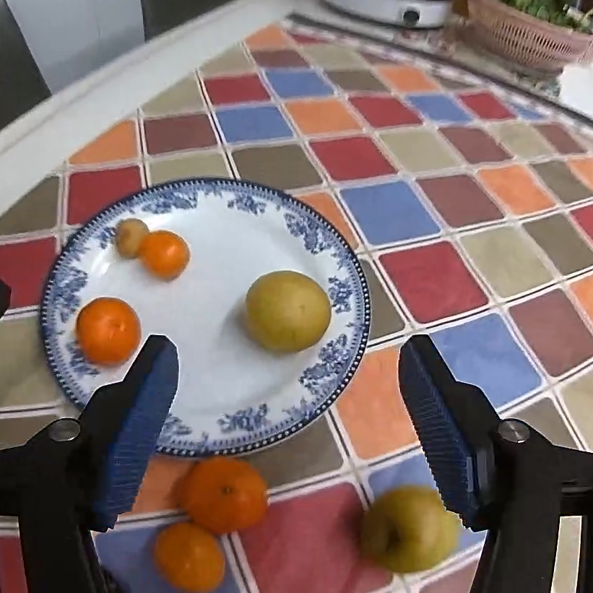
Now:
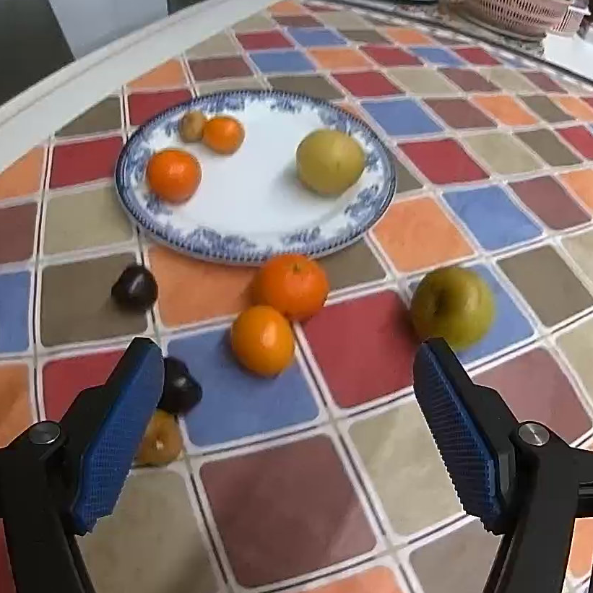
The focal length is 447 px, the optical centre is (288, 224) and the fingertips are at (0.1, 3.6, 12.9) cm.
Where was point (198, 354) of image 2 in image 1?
[123, 554]
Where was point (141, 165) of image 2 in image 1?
[69, 301]
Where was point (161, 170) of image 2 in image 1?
[90, 323]
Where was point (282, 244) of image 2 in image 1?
[220, 431]
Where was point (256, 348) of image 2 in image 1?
[180, 574]
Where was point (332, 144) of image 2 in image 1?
[290, 296]
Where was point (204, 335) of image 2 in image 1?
[128, 532]
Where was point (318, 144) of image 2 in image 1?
[272, 295]
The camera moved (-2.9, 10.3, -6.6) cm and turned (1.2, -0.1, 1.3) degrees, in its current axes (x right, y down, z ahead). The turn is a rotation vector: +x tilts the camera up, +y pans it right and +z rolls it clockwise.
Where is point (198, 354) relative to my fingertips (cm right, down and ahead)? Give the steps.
In image 1: (123, 554)
Lens distortion: too large to triangulate
Depth: about 23.5 cm
Right of the camera: about -5.0 cm
Down from the camera: about 7.2 cm
From the fingertips = (right, down, depth) - fingertips = (-5.0, 7.2, 23.5) - (0.1, 3.6, 12.9) = (-5.1, 3.6, 10.6) cm
Is that point where the fingertips would close? no
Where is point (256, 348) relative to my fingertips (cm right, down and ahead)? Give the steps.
In image 1: (180, 574)
Lens distortion: too large to triangulate
Depth: about 21.5 cm
Right of the camera = (x - centre x) * depth / focal length = (256 - 288) * 21.5 / 447 = -1.5 cm
Down from the camera = (y - centre y) * depth / focal length = (348 - 224) * 21.5 / 447 = 6.0 cm
From the fingertips = (right, down, depth) - fingertips = (-1.5, 6.0, 21.5) - (0.1, 3.6, 12.9) = (-1.6, 2.4, 8.6) cm
Is that point where the fingertips would close? no
